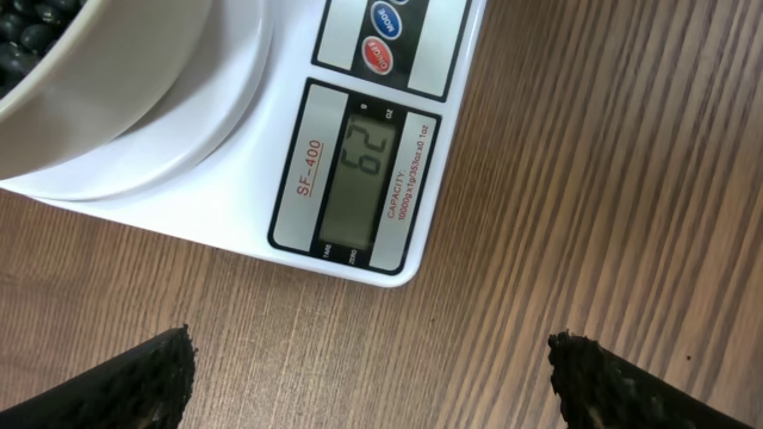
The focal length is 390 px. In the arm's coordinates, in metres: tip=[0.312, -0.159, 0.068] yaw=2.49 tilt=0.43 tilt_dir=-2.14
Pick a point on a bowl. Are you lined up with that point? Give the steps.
Bowl: pixel (110, 69)
Going straight down, the gripper lands at: (386, 286)
Error right in the image ~ -0.058 m
Error up in the image ~ 0.064 m
Image right, in the arm's axes = (cos(yaw), sin(yaw)) = (cos(2.49), sin(2.49)) = (-0.795, 0.606)
Image up, in the arm's axes = (-sin(yaw), cos(yaw)) = (-0.606, -0.795)
Move = error right * image right + error up * image up = -0.058 * (-0.795, 0.606) + 0.064 * (-0.606, -0.795) = (0.007, -0.086) m
Target = tip + move = (0.312, -0.159) + (0.007, -0.086) = (0.319, -0.245) m
Distance to move = sqrt(0.007**2 + (-0.086)**2) = 0.086 m
Lined up (within 0.02 m)? 0.086 >= 0.02, so no
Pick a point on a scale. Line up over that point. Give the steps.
Scale: pixel (277, 166)
Going straight down, the gripper lands at: (386, 286)
Error right in the image ~ -0.043 m
Error up in the image ~ 0.051 m
Image right, in the arm's axes = (cos(yaw), sin(yaw)) = (cos(2.49), sin(2.49)) = (-0.795, 0.606)
Image up, in the arm's axes = (-sin(yaw), cos(yaw)) = (-0.606, -0.795)
Move = error right * image right + error up * image up = -0.043 * (-0.795, 0.606) + 0.051 * (-0.606, -0.795) = (0.003, -0.067) m
Target = tip + move = (0.312, -0.159) + (0.003, -0.067) = (0.315, -0.226) m
Distance to move = sqrt(0.003**2 + (-0.067)**2) = 0.067 m
Lined up before the move (within 0.02 m)? 0.067 >= 0.02, so no
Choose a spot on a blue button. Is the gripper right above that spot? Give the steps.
Blue button: pixel (385, 17)
Going straight down, the gripper lands at: (386, 286)
Error right in the image ~ -0.001 m
Error up in the image ~ 0.111 m
Image right, in the arm's axes = (cos(yaw), sin(yaw)) = (cos(2.49), sin(2.49)) = (-0.795, 0.606)
Image up, in the arm's axes = (-sin(yaw), cos(yaw)) = (-0.606, -0.795)
Move = error right * image right + error up * image up = -0.001 * (-0.795, 0.606) + 0.111 * (-0.606, -0.795) = (-0.066, -0.089) m
Target = tip + move = (0.312, -0.159) + (-0.066, -0.089) = (0.246, -0.248) m
Distance to move = sqrt((-0.066)**2 + (-0.089)**2) = 0.111 m
Lined up (within 0.02 m)? 0.111 >= 0.02, so no
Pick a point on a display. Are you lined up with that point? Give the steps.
Display: pixel (359, 184)
Going straight down, the gripper lands at: (386, 286)
Error right in the image ~ -0.011 m
Error up in the image ~ 0.044 m
Image right, in the arm's axes = (cos(yaw), sin(yaw)) = (cos(2.49), sin(2.49)) = (-0.795, 0.606)
Image up, in the arm's axes = (-sin(yaw), cos(yaw)) = (-0.606, -0.795)
Move = error right * image right + error up * image up = -0.011 * (-0.795, 0.606) + 0.044 * (-0.606, -0.795) = (-0.018, -0.042) m
Target = tip + move = (0.312, -0.159) + (-0.018, -0.042) = (0.294, -0.201) m
Distance to move = sqrt((-0.018)**2 + (-0.042)**2) = 0.046 m
Lined up (within 0.02 m)? 0.046 >= 0.02, so no
